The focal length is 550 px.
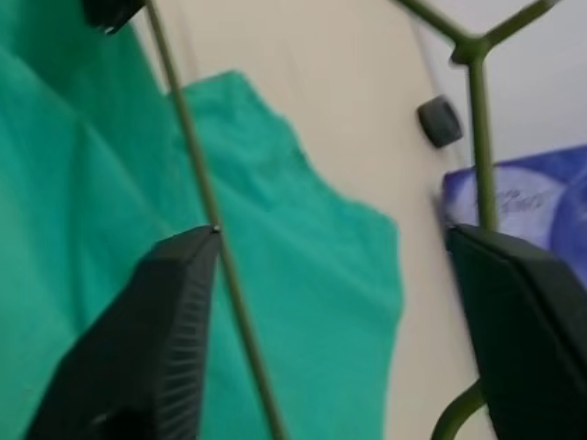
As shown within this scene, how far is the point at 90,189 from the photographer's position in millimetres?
216

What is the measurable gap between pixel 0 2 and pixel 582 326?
9.56 inches

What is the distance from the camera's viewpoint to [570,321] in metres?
0.068

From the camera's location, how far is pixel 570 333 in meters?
0.066

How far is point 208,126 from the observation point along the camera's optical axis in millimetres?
323

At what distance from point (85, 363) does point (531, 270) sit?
2.31 inches

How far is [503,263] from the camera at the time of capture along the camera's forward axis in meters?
0.079

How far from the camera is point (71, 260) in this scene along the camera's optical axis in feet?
0.672

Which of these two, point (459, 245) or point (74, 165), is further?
point (74, 165)

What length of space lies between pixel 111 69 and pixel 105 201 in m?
0.070

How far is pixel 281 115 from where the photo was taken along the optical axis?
425mm

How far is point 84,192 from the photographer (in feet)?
0.704

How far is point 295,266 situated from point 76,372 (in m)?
0.279

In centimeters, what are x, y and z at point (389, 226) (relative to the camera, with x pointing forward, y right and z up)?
(48.0, 8.2, -0.6)

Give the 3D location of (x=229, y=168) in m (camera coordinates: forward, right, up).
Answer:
(0.319, -0.037, 0.030)

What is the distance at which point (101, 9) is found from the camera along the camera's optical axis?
0.215 m

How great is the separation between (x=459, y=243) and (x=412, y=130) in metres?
0.564

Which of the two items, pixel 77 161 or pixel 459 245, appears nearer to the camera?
pixel 459 245

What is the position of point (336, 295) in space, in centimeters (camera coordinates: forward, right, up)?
(36.6, 2.8, -4.9)
